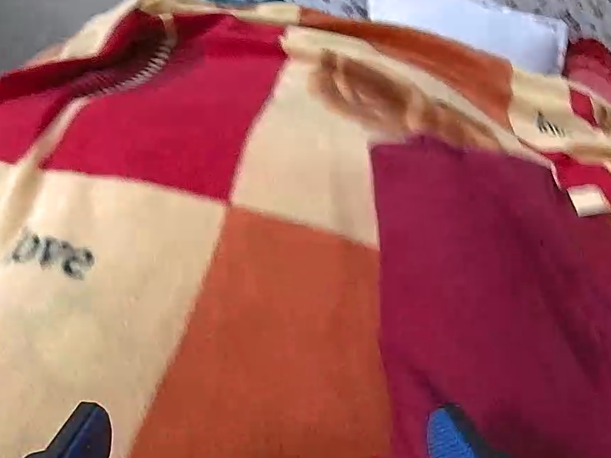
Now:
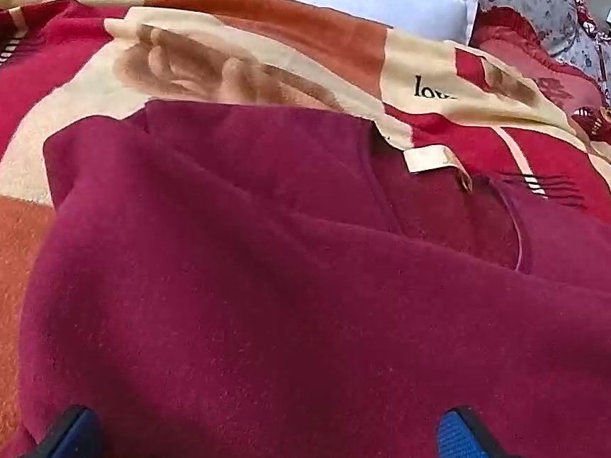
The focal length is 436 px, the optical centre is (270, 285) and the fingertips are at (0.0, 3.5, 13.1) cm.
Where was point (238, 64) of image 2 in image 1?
[421, 98]
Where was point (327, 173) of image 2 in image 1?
[538, 216]
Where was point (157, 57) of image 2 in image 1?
[344, 83]
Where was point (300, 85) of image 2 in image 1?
[469, 121]
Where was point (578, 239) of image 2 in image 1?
out of view
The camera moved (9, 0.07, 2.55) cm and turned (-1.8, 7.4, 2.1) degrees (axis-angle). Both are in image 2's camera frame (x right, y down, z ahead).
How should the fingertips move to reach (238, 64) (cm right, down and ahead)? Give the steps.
Match in image 1: (421, 98)
Lens distortion: too large to triangulate
Depth by eye ~ 26.8 cm
Right of the camera ~ -2.2 cm
Down from the camera ~ -14.9 cm
Offset = (right, down, depth) - fingertips = (-2.2, -14.9, 26.8) - (0.0, 3.5, 13.1) = (-2.2, -18.4, 13.7) cm
Between the fingers? no
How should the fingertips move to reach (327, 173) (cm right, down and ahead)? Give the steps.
Match in image 1: (538, 216)
Lens distortion: too large to triangulate
Depth by eye ~ 19.3 cm
Right of the camera ~ 2.6 cm
Down from the camera ~ -5.1 cm
Offset = (right, down, depth) - fingertips = (2.6, -5.1, 19.3) - (0.0, 3.5, 13.1) = (2.6, -8.6, 6.2) cm
Between the fingers? no
